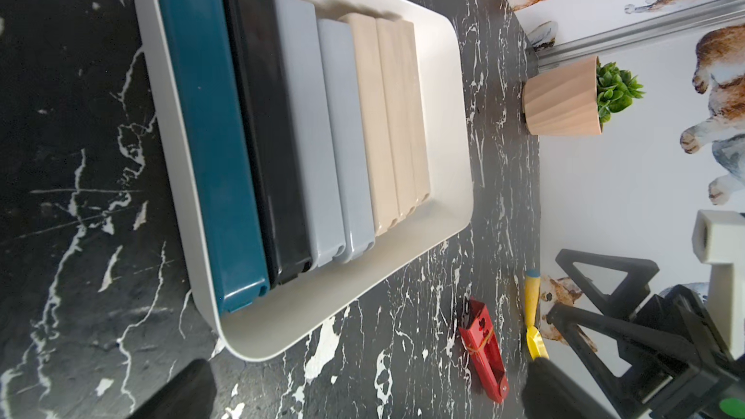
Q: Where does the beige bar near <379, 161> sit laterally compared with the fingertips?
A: Right by 0.5 cm.
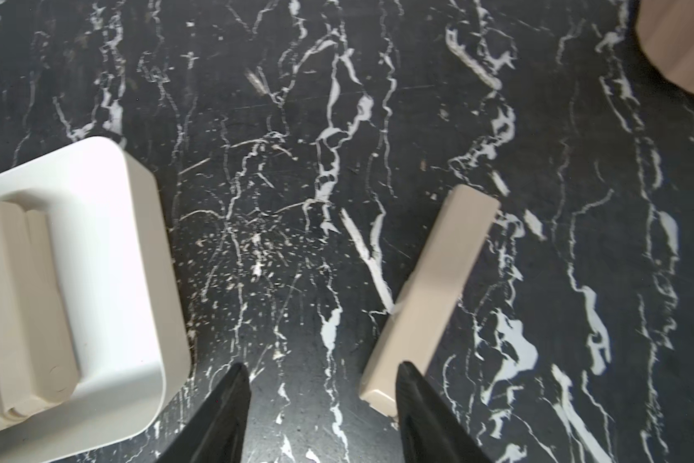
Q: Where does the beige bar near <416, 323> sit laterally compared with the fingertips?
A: Right by 5.3 cm.
